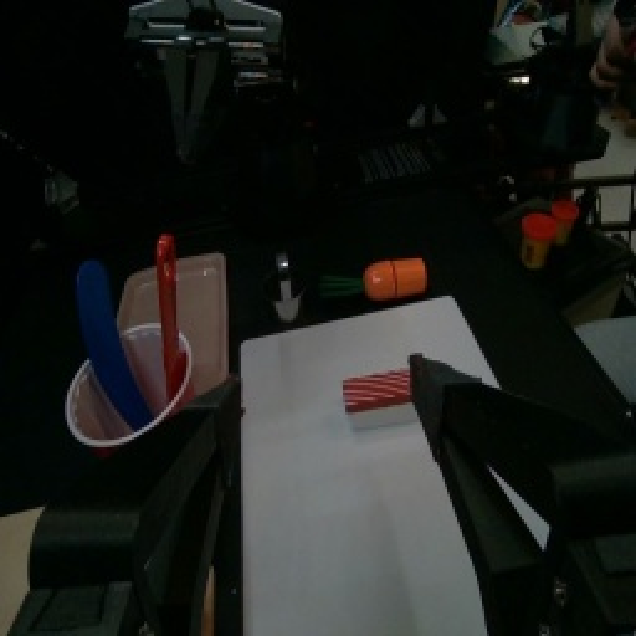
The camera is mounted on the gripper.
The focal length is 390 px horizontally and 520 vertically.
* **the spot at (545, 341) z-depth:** 43 centimeters
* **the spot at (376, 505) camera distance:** 34 centimeters
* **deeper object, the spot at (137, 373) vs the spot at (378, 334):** the spot at (378, 334)
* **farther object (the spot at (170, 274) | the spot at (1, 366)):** the spot at (1, 366)
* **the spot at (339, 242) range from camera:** 57 centimeters
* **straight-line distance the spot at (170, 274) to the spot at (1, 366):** 38 centimeters
